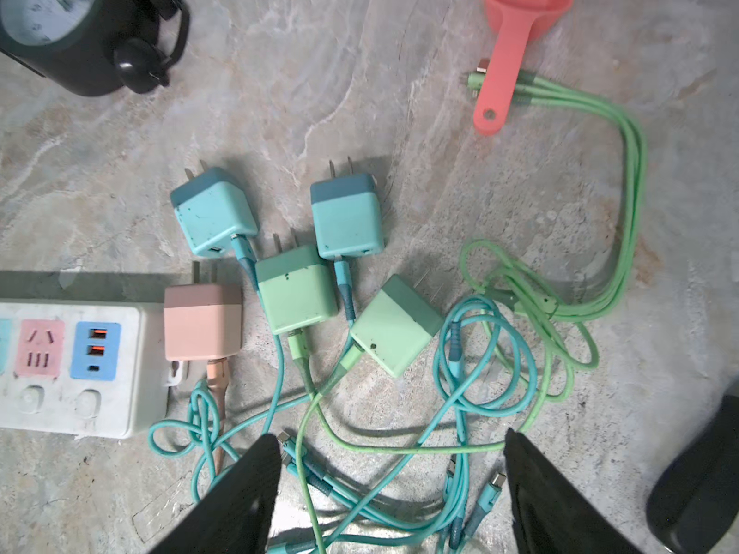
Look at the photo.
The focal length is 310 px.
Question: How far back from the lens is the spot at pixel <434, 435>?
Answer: 19.8cm.

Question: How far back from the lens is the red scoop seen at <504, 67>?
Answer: 18.0cm.

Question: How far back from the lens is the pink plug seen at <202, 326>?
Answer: 20.3cm.

